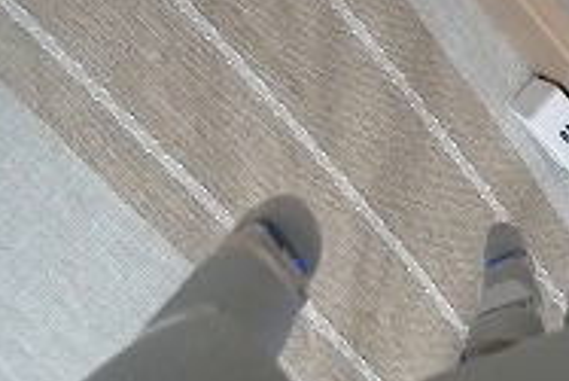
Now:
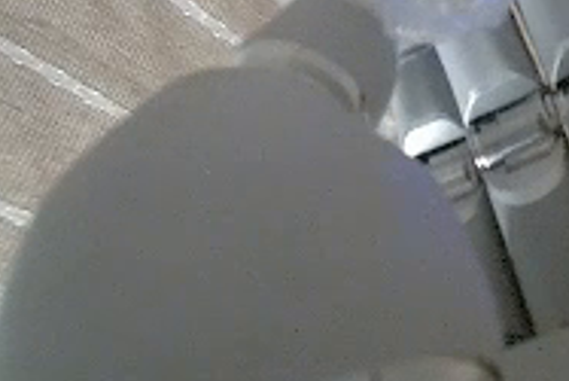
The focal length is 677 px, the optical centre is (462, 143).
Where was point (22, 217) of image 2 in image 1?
[175, 168]
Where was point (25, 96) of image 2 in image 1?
[205, 67]
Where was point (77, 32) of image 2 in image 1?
[260, 24]
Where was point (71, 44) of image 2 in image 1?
[252, 33]
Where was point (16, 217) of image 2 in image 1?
[171, 166]
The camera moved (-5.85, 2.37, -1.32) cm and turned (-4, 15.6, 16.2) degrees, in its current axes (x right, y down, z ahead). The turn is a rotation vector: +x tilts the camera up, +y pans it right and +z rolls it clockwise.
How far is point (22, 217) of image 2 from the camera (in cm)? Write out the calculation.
In image 1: (175, 168)
Lens distortion: small
Without the rotation = (175, 168) rotated by (4, -15.6, -16.2) degrees = (-57, 243)
Shift in x = -57 - 22 = -79 px
Pixels from centre = -57 - 462 = -519 px
Depth = (focal length * move right - pixels from centre * move ahead) / shift = (677 * (-5.85) - (-519) * (-1.32)) / (-79) = (-3960.45 - 685.08) / (-79) = -4645.53 / (-79) = 58.8 cm
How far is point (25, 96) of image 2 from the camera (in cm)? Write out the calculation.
In image 1: (205, 67)
Lens distortion: small, but non-square pixels can throw off triangulation
Depth ~ 57.4 cm
